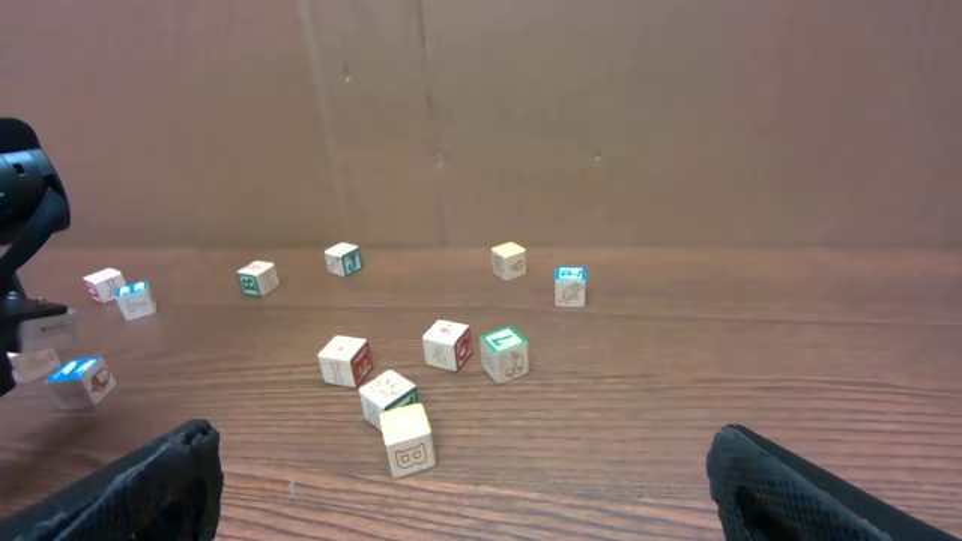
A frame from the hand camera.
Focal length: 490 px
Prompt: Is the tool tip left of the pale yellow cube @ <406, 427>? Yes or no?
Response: no

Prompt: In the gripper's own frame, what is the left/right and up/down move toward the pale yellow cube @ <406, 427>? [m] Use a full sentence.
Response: To line the gripper up with the pale yellow cube @ <406, 427> in its own frame, it should move 0.046 metres left and 0.152 metres down.

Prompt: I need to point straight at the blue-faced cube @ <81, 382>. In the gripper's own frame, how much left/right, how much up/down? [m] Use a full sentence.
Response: In the gripper's own frame, pointing the fingers straight at the blue-faced cube @ <81, 382> calls for a shift of 0.322 metres left and 0.176 metres down.

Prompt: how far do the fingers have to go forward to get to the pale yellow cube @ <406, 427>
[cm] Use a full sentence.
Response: The approach depth from the fingertips to the pale yellow cube @ <406, 427> is about 17.1 centimetres.

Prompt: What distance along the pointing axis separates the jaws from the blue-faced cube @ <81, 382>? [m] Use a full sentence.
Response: Moving straight along its axis, the tool tip reaches the level of the blue-faced cube @ <81, 382> after 0.244 metres.

